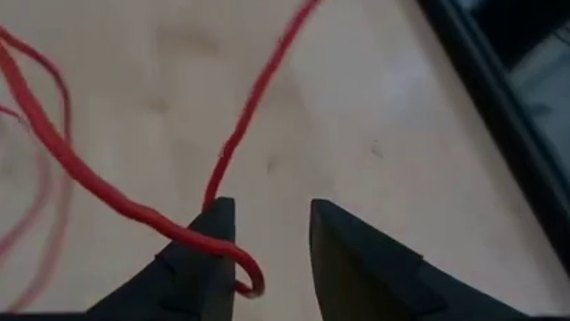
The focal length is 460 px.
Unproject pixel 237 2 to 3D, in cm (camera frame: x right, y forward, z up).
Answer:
(-3.4, 31.7, 11.0)

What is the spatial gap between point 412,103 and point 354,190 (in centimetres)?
8.6

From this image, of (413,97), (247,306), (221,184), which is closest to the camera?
(247,306)

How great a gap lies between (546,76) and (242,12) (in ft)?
5.55

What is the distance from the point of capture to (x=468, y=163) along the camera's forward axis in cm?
30.9

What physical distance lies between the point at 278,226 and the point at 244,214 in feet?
0.06

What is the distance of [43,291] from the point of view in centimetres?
19.4

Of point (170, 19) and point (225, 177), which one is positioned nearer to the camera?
point (225, 177)

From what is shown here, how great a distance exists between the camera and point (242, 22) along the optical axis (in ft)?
1.02

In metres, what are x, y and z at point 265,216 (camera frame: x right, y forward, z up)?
(-0.011, 0.247, -0.029)

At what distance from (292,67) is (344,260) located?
23.5cm

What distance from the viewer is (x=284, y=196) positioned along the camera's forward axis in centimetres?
25.6

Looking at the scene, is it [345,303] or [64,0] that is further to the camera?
[64,0]

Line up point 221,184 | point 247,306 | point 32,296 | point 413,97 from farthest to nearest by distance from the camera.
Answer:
1. point 413,97
2. point 221,184
3. point 247,306
4. point 32,296

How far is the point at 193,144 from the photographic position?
0.831ft

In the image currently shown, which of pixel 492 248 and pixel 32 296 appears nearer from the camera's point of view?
pixel 32 296

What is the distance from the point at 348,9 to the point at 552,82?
5.305 ft

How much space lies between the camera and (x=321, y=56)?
31.6 centimetres

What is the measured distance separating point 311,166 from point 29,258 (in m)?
0.15

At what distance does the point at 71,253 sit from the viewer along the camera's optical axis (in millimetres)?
206

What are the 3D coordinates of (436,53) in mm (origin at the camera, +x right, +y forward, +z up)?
(110, 353, 79)

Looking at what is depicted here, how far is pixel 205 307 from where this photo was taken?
0.06 meters

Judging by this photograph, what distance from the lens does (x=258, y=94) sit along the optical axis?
0.28 meters
